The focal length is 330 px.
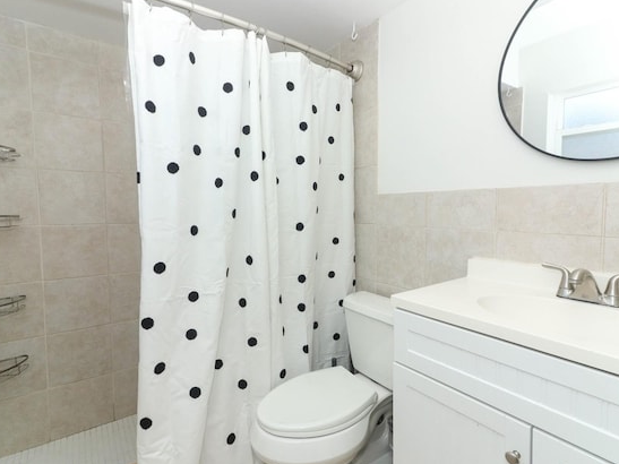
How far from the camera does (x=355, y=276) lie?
1.79 meters

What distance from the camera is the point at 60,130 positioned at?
1.72 m

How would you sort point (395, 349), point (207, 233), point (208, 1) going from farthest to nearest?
point (208, 1), point (207, 233), point (395, 349)

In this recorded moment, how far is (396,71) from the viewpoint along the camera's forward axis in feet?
5.00

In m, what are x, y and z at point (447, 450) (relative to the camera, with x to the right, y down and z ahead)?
(0.37, 0.59, 0.88)

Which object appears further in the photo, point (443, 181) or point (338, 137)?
point (338, 137)

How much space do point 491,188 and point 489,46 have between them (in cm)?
52

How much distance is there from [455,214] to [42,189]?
6.49 feet

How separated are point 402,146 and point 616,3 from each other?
789mm

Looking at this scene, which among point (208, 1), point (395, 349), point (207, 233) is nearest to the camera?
point (395, 349)

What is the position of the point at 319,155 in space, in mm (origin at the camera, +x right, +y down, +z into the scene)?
(51, -374, 1599)

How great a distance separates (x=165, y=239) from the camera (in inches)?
45.6

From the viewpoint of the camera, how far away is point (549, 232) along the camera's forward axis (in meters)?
1.06

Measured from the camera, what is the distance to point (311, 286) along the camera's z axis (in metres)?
1.58

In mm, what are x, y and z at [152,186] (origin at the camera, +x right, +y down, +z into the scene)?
(-538, -158, 1133)

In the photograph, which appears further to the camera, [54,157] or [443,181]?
[54,157]

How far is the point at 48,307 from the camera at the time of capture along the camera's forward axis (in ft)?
5.62

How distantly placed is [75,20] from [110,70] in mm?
261

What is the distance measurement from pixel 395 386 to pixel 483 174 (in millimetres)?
826

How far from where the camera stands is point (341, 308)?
173 centimetres

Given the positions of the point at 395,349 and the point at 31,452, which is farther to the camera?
the point at 31,452

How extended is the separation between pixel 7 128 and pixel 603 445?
94.8 inches

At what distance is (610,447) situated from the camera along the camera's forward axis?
60 cm
